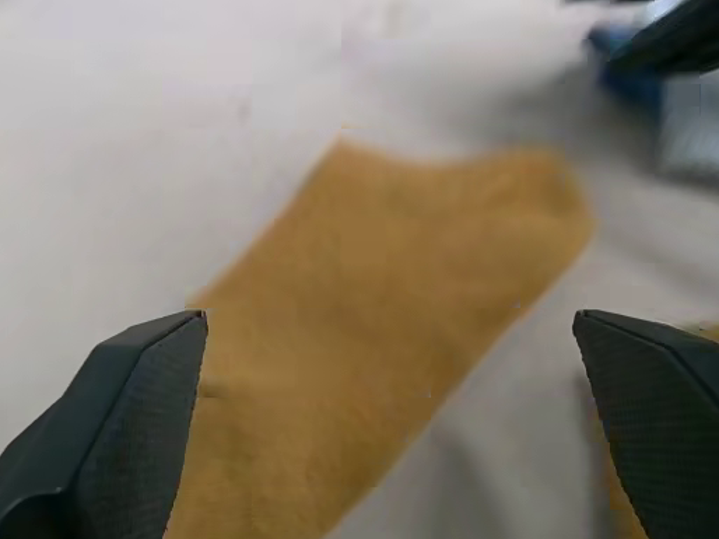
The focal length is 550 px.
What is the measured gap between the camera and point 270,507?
121 millimetres

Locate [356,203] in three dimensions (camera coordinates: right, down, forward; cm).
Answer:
(-0.1, -2.4, 20.0)

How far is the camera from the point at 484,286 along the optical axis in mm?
168

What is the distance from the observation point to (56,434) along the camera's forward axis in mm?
59

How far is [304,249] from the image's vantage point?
0.185 meters

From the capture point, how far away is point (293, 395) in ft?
0.467

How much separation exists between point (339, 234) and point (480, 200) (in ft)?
0.167

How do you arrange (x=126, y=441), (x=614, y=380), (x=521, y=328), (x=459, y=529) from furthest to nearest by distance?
(x=521, y=328)
(x=459, y=529)
(x=614, y=380)
(x=126, y=441)

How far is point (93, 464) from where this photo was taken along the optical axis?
5.7cm

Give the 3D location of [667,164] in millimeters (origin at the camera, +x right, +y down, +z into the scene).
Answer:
(112, -38, 204)

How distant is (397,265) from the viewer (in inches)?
6.87

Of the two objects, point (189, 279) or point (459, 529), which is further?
point (189, 279)

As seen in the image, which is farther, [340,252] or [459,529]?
[340,252]

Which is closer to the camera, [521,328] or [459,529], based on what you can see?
[459,529]

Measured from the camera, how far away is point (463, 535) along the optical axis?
0.389ft

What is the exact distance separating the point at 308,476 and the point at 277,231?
9.3 cm

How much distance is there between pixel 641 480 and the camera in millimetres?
80

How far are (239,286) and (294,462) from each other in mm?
66

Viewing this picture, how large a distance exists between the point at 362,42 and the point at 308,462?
0.265 metres

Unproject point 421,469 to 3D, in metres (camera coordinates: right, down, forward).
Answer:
(0.015, 0.047, 0.129)

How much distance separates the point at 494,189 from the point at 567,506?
0.364 feet

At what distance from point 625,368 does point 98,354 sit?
3.05 inches

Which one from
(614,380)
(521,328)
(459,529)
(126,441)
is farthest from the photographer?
(521,328)
